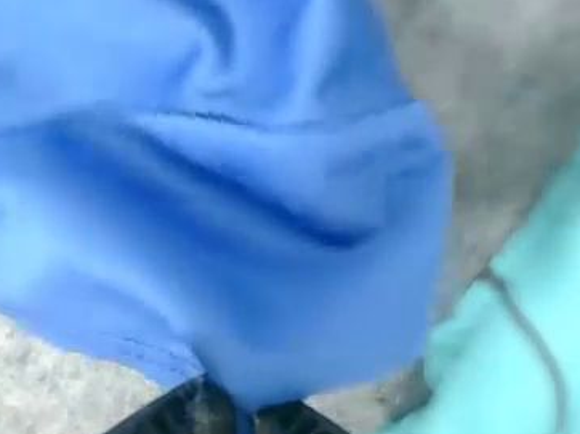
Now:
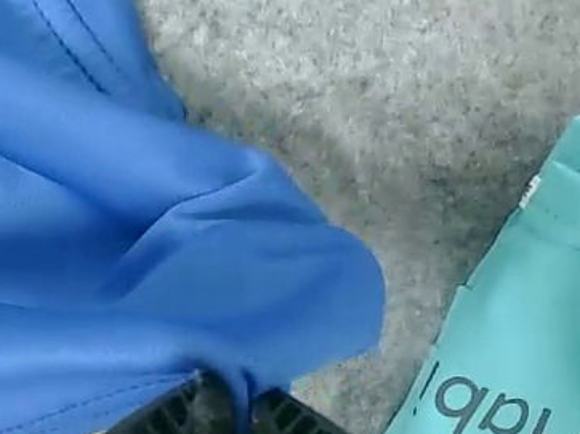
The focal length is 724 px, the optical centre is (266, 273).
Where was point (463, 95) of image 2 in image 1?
out of view
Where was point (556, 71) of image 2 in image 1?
out of view
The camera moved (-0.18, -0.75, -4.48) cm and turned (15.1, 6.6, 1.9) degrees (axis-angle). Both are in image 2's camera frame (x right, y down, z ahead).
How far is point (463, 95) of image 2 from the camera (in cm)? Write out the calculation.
In image 1: out of view, so can't triangulate
Depth by eye: about 22.1 cm
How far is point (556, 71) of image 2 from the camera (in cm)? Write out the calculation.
In image 1: out of view, so can't triangulate
Depth by eye: about 22.3 cm
